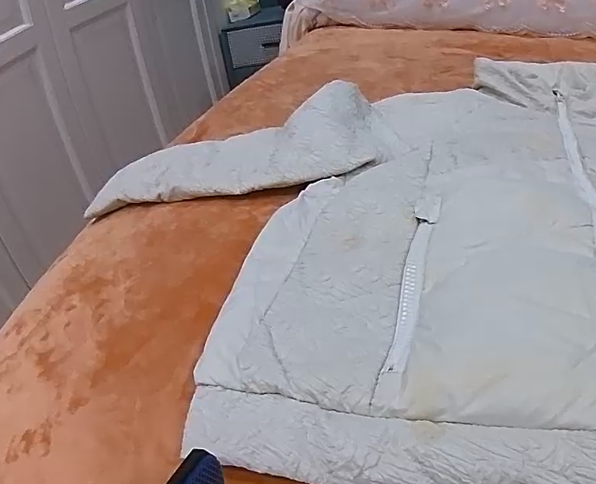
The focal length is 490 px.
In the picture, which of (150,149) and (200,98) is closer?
(150,149)

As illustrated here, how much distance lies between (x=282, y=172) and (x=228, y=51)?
5.343ft

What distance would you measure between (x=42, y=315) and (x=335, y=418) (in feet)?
1.184

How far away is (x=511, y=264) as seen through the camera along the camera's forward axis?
12.76 inches

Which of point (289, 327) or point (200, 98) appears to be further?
point (200, 98)

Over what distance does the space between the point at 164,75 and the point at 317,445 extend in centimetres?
163.1

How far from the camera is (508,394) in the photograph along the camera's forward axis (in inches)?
9.40

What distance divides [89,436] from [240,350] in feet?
0.461

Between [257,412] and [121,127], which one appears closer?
[257,412]

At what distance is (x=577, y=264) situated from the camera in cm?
31.0

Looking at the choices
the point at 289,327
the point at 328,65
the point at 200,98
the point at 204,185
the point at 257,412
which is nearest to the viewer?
the point at 257,412

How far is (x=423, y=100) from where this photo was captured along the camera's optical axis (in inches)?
25.82

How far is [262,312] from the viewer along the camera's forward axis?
36.5 centimetres

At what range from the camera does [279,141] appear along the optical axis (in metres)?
0.610

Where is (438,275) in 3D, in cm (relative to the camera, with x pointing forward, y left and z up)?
(34.5, -10.1, -2.3)

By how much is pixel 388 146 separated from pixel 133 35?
49.67 inches

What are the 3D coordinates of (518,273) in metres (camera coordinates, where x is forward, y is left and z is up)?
(0.315, -0.152, -0.020)

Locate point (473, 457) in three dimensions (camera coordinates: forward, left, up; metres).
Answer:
(0.222, -0.087, -0.110)

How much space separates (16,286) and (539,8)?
1474 mm

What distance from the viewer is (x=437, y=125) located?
1.944ft

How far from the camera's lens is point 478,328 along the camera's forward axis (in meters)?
0.283

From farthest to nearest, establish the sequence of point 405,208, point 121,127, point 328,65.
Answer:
point 121,127, point 328,65, point 405,208

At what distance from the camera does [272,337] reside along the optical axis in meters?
0.341
